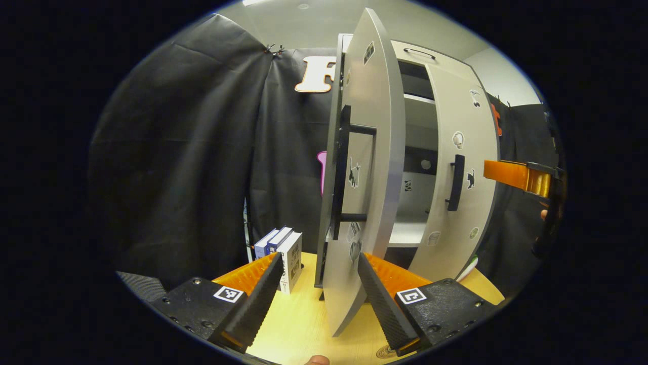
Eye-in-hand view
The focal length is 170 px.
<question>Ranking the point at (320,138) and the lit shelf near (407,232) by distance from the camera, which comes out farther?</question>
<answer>point at (320,138)</answer>
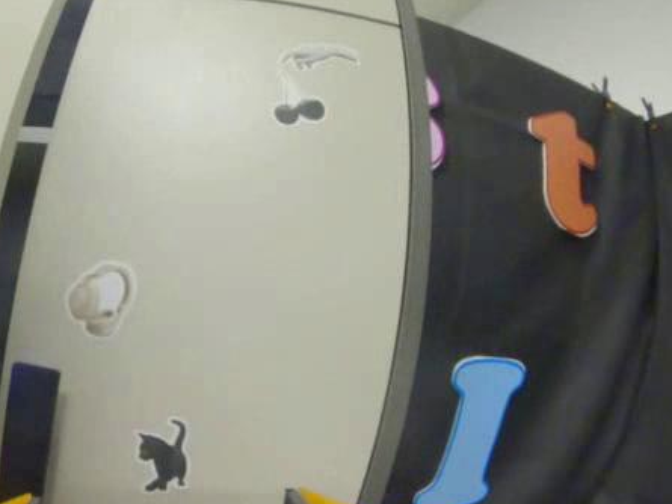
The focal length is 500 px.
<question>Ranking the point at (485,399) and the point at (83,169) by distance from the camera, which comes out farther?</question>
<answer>point at (485,399)</answer>
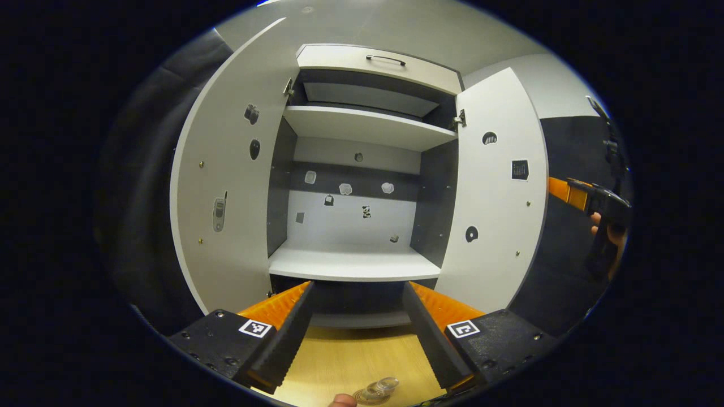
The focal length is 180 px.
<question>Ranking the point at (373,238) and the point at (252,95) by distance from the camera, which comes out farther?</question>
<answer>point at (373,238)</answer>
